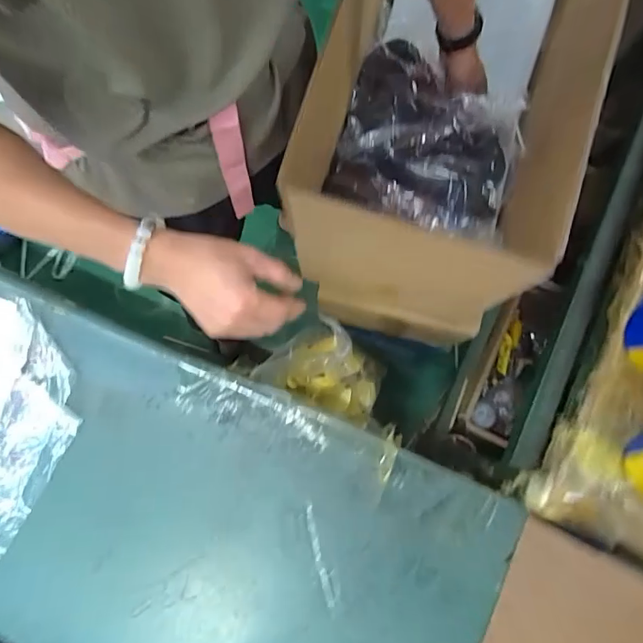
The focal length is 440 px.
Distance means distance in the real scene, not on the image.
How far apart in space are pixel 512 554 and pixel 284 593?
1.059 feet

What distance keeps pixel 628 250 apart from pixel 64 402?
0.863 m

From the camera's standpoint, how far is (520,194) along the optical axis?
64.3 cm

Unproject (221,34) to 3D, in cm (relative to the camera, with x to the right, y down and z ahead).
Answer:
(-7.8, -22.4, 33.9)

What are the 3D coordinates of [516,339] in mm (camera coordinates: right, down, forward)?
(603, 55, 1345)

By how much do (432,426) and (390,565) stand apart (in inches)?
27.50

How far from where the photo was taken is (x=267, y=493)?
0.632 meters

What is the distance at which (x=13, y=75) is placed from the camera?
0.381 m

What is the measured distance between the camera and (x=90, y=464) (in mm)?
628

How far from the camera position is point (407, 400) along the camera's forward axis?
1328 mm

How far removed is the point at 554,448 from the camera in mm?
599

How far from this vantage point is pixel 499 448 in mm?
1062

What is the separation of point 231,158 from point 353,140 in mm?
267

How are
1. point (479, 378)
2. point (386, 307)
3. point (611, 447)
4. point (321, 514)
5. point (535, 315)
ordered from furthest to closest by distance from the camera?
1. point (535, 315)
2. point (479, 378)
3. point (386, 307)
4. point (321, 514)
5. point (611, 447)

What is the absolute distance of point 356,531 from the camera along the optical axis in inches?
24.64

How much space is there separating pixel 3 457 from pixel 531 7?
111.0 centimetres

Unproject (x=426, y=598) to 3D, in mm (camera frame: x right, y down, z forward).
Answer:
(149, 393, 617)

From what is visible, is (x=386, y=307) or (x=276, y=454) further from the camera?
(x=386, y=307)

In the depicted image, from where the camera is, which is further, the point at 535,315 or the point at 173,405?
the point at 535,315

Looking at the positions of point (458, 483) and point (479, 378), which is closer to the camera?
point (458, 483)

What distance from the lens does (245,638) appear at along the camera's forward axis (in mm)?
590

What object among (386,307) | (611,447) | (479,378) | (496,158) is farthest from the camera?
(479,378)

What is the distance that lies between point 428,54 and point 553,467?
25.54 inches
